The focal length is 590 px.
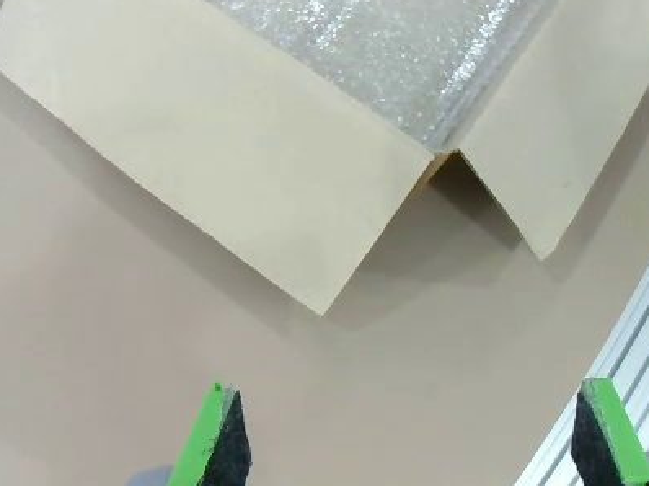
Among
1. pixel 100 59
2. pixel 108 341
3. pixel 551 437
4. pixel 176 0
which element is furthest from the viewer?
pixel 551 437

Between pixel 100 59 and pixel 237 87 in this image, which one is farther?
pixel 100 59

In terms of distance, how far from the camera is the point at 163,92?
1.189ft

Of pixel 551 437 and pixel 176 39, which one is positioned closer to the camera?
pixel 176 39

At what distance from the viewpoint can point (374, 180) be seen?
338 mm

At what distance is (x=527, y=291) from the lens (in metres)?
0.415

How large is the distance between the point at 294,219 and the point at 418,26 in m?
0.193

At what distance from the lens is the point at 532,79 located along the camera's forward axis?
0.334 meters

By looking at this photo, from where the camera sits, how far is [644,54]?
39.4 centimetres

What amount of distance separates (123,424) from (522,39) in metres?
0.384

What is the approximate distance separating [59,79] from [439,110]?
28.0 cm

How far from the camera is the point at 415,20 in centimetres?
43.6

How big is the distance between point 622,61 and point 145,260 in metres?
0.375

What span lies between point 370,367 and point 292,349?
5.6 centimetres

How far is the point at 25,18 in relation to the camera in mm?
381

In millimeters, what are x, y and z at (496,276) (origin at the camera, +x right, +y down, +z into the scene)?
(124, 25, 416)

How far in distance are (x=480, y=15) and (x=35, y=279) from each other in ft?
1.314

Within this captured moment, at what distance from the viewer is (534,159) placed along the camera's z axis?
1.147 feet

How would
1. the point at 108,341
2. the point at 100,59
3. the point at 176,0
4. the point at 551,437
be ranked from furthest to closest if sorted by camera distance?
the point at 551,437
the point at 108,341
the point at 100,59
the point at 176,0

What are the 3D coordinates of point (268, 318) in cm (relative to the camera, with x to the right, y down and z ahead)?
(-4.0, 5.3, 40.8)

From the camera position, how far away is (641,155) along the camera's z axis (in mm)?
433

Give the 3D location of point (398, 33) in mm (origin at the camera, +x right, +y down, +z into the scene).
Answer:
(55, -162, 434)

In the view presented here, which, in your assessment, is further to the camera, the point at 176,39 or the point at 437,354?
the point at 437,354
